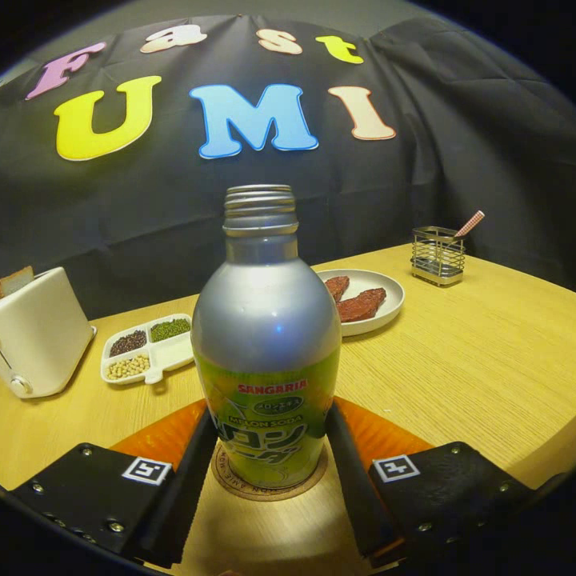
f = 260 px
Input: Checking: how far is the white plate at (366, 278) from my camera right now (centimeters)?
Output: I'd estimate 40.9 centimeters.
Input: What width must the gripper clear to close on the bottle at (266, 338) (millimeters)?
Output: 55 millimeters or so.
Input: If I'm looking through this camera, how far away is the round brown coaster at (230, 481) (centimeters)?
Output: Roughly 13.2 centimeters from the viewpoint.
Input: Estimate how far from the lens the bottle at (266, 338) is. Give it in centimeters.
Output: 8.3 centimeters.
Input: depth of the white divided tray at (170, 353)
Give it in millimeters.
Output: 295 millimeters from the camera.
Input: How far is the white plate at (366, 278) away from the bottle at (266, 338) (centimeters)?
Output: Around 36.4 centimeters.
